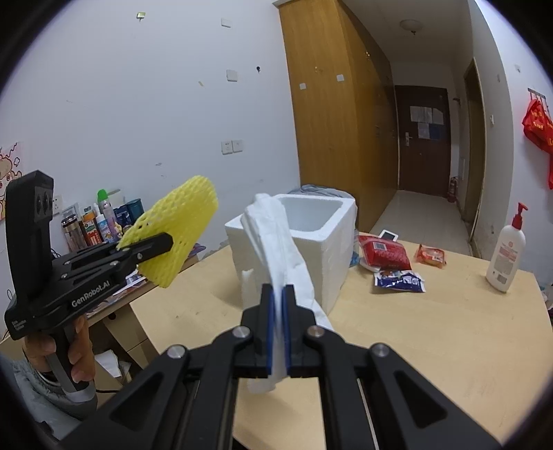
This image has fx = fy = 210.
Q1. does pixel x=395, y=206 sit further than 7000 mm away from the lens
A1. No

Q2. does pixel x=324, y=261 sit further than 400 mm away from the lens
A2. No

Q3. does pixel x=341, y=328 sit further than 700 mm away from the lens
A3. No

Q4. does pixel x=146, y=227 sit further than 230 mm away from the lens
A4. No

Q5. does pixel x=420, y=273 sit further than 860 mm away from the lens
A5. No

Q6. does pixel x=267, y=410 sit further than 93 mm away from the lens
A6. Yes

